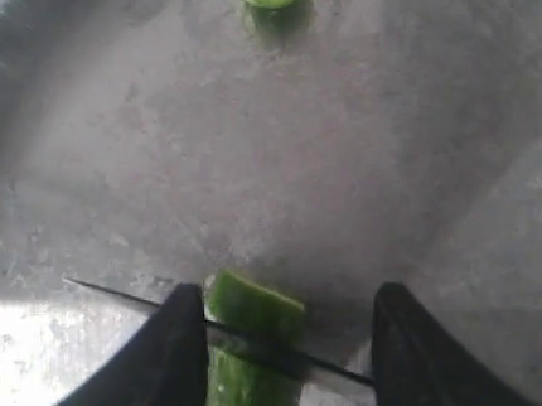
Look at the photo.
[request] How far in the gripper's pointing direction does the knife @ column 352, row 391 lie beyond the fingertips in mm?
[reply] The remaining forward travel before the fingers are even with the knife @ column 352, row 391 is 24 mm.
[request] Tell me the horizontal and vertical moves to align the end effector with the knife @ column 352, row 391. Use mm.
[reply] The planar move that aligns the end effector with the knife @ column 352, row 391 is 16 mm right and 35 mm down.
